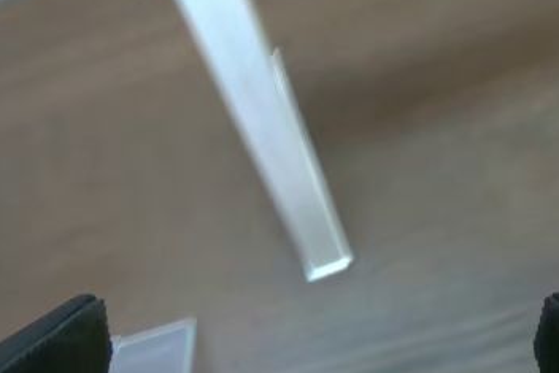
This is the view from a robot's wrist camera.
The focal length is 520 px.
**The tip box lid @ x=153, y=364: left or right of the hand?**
Looks like left.

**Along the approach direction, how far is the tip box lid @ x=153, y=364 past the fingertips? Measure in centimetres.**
Roughly 13.3 cm.

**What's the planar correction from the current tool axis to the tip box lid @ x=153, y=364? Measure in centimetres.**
Go 10.2 cm left and 18.8 cm down.

